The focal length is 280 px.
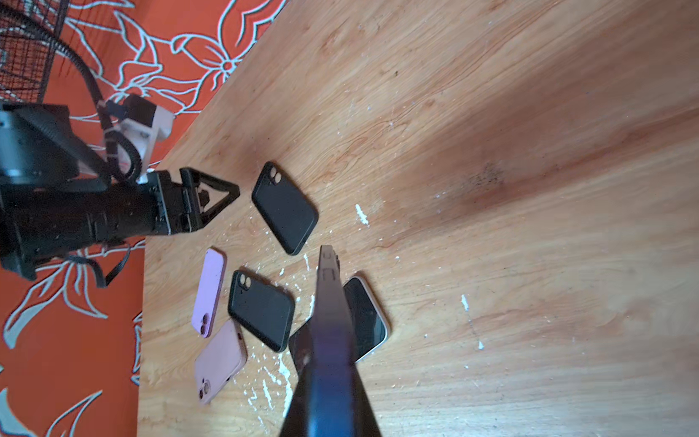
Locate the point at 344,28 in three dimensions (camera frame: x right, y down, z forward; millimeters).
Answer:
(-9, -254, 403)

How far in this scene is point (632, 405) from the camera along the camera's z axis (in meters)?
0.193

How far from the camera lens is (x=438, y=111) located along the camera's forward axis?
30.0 centimetres

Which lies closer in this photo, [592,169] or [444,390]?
[592,169]

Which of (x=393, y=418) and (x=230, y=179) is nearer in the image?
(x=393, y=418)

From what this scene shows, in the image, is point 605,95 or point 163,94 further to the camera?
point 163,94

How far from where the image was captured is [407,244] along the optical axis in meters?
0.299

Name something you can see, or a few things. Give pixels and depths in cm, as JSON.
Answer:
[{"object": "dark phone", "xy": [367, 318], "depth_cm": 30.2}]

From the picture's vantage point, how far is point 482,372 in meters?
0.243

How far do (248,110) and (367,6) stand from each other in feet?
0.915

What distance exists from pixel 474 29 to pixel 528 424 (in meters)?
0.326

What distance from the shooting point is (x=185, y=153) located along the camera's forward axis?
69.9 cm

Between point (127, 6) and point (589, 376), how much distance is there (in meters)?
0.772

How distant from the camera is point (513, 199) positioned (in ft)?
0.815

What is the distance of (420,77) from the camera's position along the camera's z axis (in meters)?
0.318

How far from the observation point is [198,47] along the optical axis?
0.568 meters

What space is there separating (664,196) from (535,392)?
15.1 cm

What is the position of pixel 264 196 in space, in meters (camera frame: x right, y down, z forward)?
(-0.141, -0.035, 0.457)
